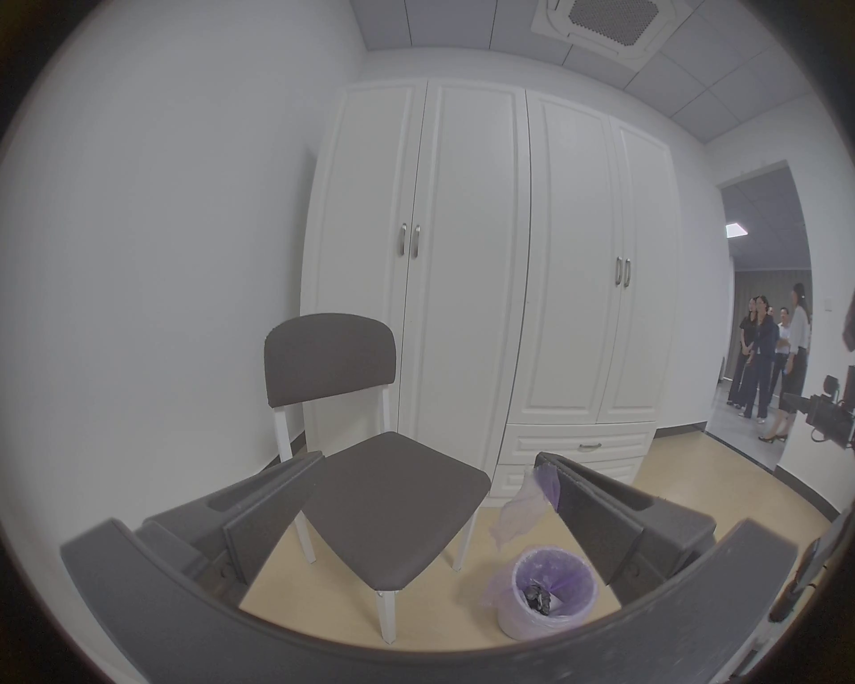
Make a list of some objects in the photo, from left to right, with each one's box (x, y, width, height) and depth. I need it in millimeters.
1. dark brown chair: [265, 313, 225, 330], 417 mm
2. white wardrobe: [301, 79, 379, 424], 709 mm

